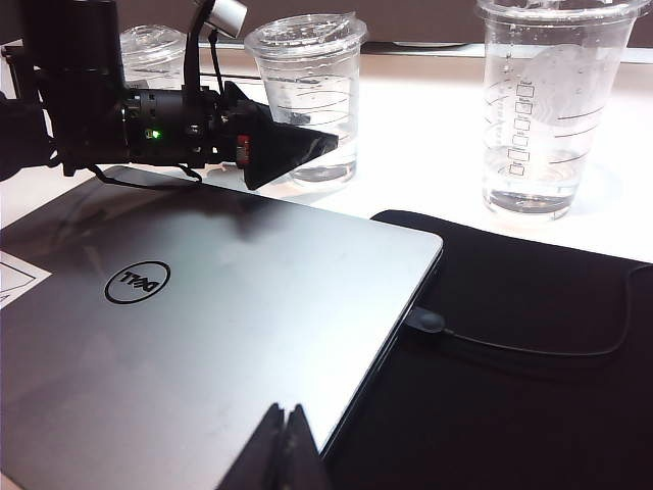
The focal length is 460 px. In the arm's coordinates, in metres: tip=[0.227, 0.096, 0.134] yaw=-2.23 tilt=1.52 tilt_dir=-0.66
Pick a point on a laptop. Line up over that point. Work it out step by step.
Laptop: at (166, 313)
Where the gripper would land: below the picture
Offset right in the picture ≈ -0.095 m
Offset up in the picture ≈ 0.138 m
Picture right, in the arm's axes = (cos(yaw), sin(yaw)) = (cos(-2.23), sin(-2.23)) = (-0.612, -0.790)
Picture up, in the arm's axes = (-sin(yaw), cos(yaw)) = (0.790, -0.612)
Move = offset right * picture right + offset up * picture up = -0.095 * (-0.612, -0.790) + 0.138 * (0.790, -0.612) = (0.167, -0.009) m
Goal = tip + move = (0.227, 0.096) + (0.167, -0.009) = (0.394, 0.087) m
Distance to move = sqrt(0.167^2 + (-0.009)^2) = 0.167 m
Lined up before the move (within 0.02 m)? 0.167 >= 0.02, so no
